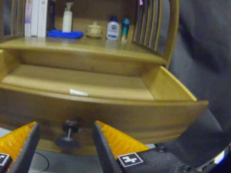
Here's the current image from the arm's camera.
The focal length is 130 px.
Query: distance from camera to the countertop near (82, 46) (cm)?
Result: 35.9 centimetres, roughly.
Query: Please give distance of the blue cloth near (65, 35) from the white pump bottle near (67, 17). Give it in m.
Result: Straight line: 0.135 metres.
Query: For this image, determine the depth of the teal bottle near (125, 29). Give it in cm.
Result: Close to 61.2 centimetres.
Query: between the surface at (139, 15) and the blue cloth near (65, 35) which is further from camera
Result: The more distant is the surface at (139, 15).
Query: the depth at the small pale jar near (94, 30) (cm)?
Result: 53.2 centimetres, roughly.
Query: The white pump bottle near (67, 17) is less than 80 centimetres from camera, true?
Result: Yes
